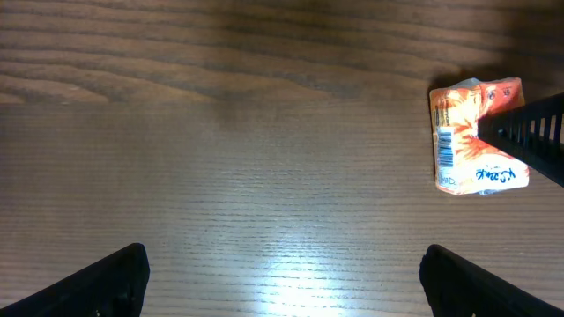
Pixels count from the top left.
Q1. If the hand keeps moving straight where it points, how far until the fingertips are level with the small orange packet at x=477, y=168?
A1. roughly 3.9 inches

Q2. You're trying to reach the small orange packet at x=477, y=168. Move left or right?
A2. right

